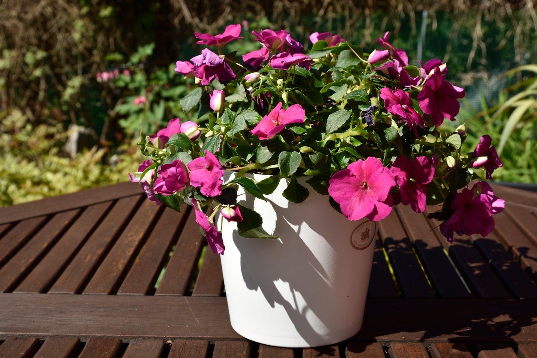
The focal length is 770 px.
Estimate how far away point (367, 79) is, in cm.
65.1
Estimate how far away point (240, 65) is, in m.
0.680
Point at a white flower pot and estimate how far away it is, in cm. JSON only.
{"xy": [298, 271], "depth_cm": 65.1}
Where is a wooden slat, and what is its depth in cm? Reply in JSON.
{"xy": [95, 248], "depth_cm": 85.9}
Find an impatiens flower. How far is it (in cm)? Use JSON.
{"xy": [363, 189], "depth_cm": 60.4}
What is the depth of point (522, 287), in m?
0.765
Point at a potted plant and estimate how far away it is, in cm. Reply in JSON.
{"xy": [313, 172], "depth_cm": 61.5}
